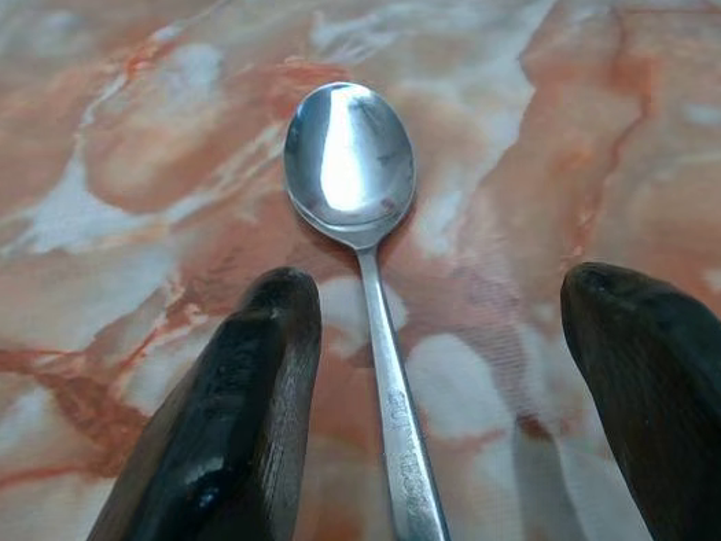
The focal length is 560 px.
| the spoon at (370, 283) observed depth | 13.8 cm |
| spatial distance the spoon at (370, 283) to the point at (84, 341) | 7.3 cm |
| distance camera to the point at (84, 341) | 14.0 cm |
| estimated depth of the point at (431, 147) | 16.8 cm |
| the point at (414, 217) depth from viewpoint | 15.2 cm |
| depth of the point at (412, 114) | 17.7 cm |
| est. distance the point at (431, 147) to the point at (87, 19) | 17.0 cm |
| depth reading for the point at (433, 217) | 15.2 cm |
